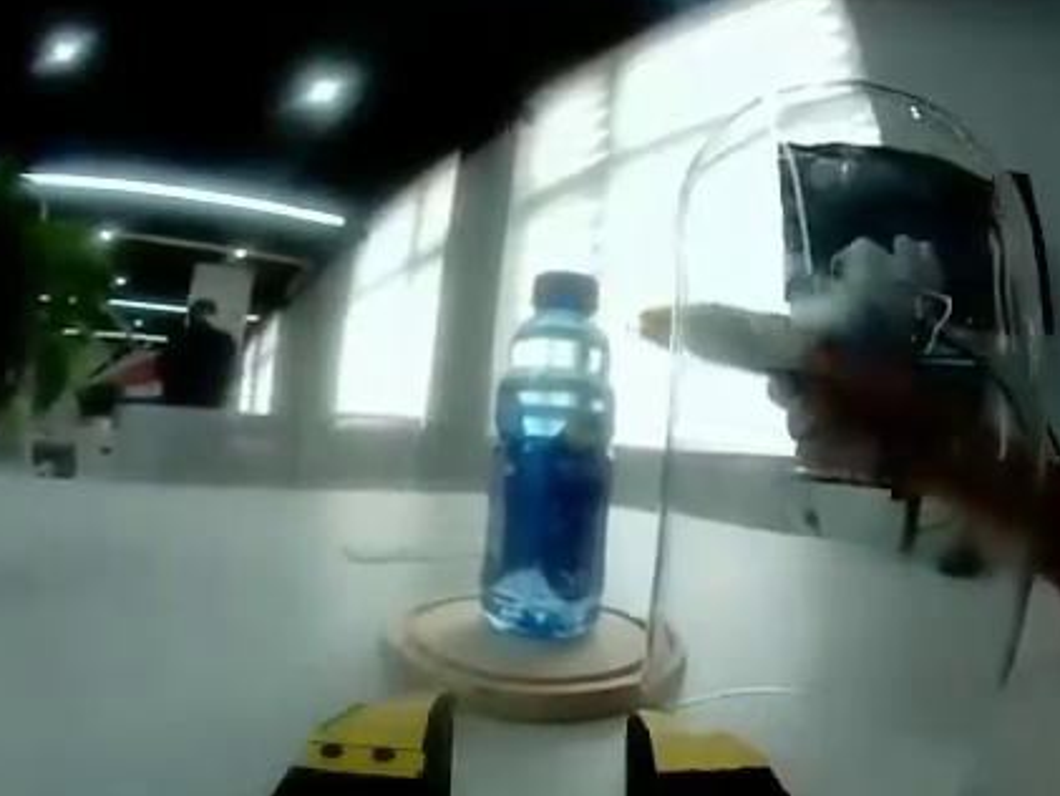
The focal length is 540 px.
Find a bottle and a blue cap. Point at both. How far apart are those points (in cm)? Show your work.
Bottle: pixel (557, 406), depth ≈ 28.0 cm
Blue cap: pixel (562, 288), depth ≈ 28.8 cm
Difference in the image plane ≈ 6.9 cm
Depth difference = 28.8 − 28.0 = 0.8 cm
Total distance = √(difference in the image plane² + depth difference²) = √(6.9² + 0.8²) = 6.9 cm
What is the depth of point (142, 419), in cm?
86.4
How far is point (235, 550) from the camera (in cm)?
48.7
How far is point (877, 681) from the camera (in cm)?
28.1
